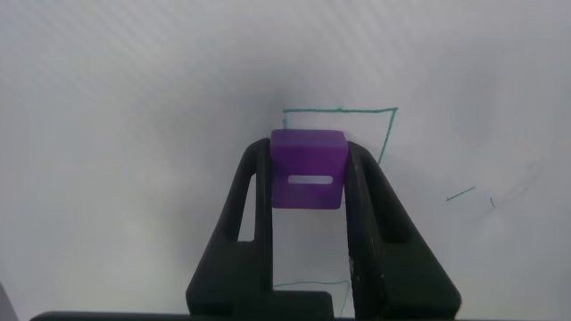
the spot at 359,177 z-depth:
9.6cm
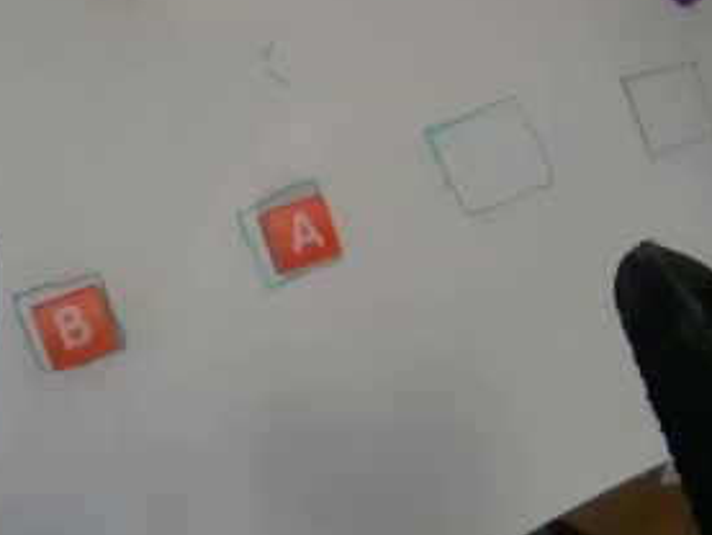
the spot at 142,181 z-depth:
37.5cm
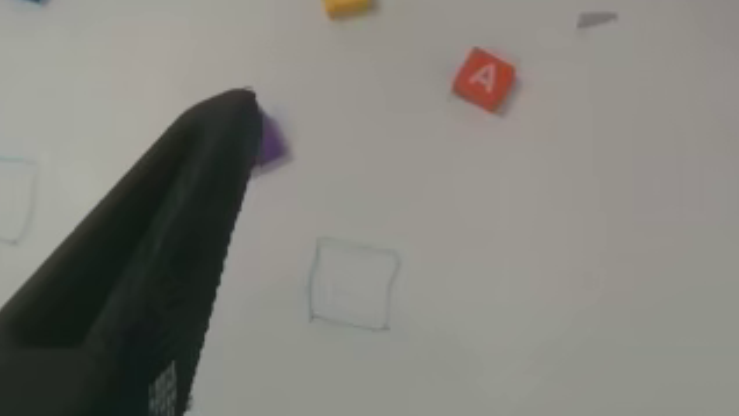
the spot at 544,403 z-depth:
43.8cm
